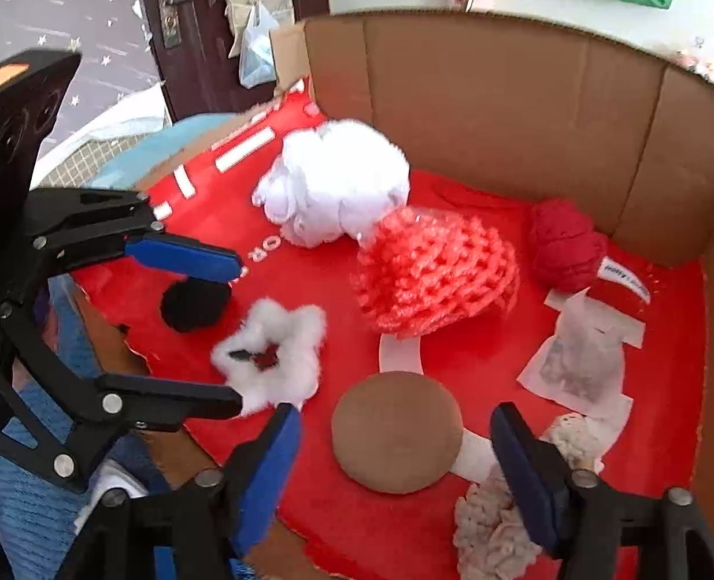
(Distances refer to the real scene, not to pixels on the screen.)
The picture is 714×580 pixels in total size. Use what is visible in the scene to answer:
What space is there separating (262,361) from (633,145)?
0.245 meters

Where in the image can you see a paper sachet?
[579,362]

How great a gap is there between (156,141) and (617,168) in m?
0.639

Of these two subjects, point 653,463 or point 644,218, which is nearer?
point 653,463

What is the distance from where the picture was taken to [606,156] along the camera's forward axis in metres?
0.171

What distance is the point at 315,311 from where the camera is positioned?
0.164 m

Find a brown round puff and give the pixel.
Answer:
(397, 440)

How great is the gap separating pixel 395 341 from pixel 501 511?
0.316ft

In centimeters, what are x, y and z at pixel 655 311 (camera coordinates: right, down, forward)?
(18.2, 0.9, 16.0)

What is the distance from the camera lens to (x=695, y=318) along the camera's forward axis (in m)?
0.131

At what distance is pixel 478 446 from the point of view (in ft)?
0.434

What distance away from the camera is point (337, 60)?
0.257 meters

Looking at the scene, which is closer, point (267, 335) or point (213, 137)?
point (267, 335)

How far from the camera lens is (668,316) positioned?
0.502 feet

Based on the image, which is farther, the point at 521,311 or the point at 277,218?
the point at 277,218

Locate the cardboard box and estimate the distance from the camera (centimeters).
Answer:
(510, 102), 19.5 centimeters

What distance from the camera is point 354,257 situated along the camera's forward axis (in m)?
0.217

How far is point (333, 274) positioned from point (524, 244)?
0.123 meters

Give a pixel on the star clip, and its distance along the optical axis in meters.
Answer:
[302, 374], 0.144 meters

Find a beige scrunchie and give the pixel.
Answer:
(492, 530)

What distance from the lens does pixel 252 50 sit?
960mm

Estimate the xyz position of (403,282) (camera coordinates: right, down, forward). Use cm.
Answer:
(1.7, -0.3, 13.3)

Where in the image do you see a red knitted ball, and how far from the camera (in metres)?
(562,246), 0.171 metres
